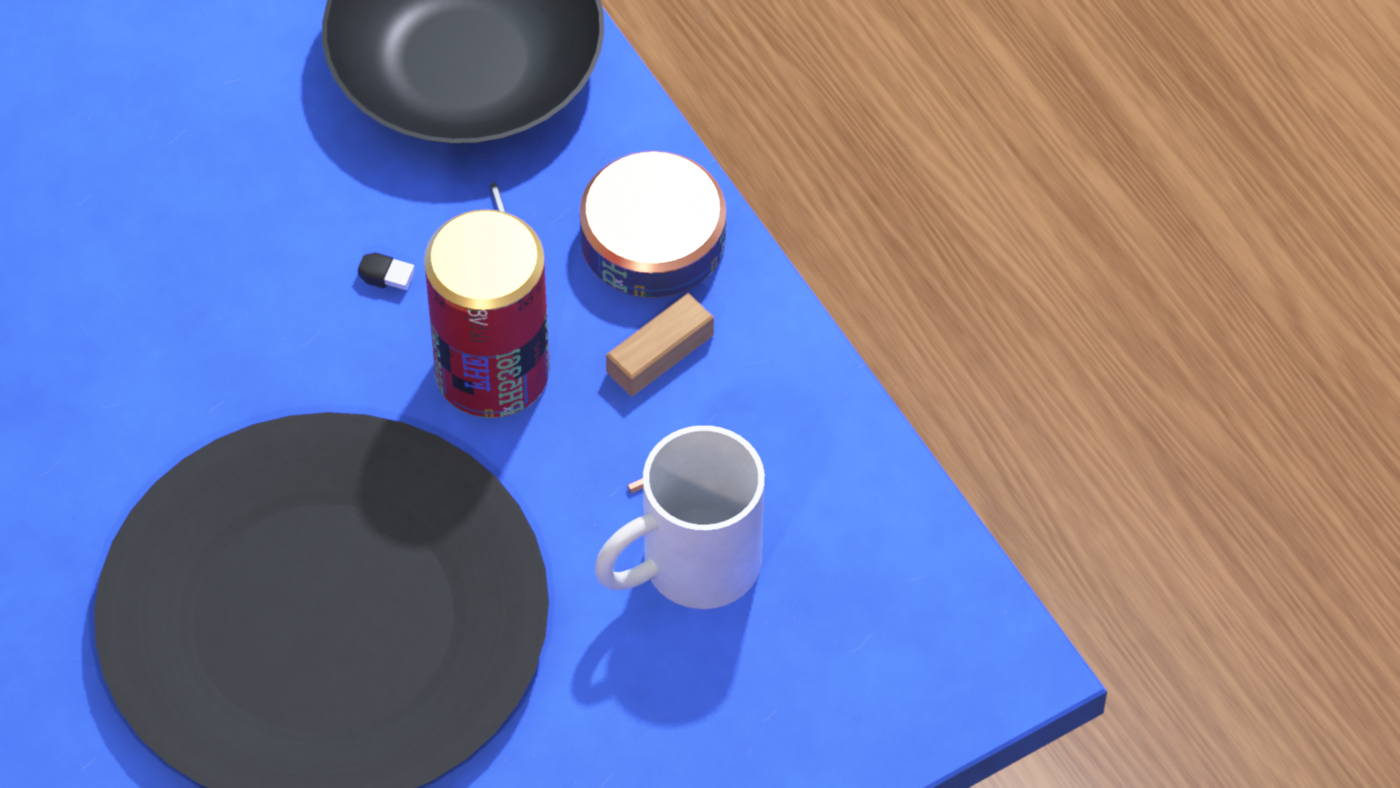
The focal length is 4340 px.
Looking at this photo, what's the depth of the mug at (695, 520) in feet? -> 8.0
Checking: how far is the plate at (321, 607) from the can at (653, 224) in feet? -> 1.0
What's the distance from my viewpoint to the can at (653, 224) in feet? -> 8.2
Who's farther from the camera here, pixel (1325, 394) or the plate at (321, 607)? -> pixel (1325, 394)
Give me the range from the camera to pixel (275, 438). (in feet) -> 8.0
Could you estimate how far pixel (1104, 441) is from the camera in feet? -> 10.7
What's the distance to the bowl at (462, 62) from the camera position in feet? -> 8.5
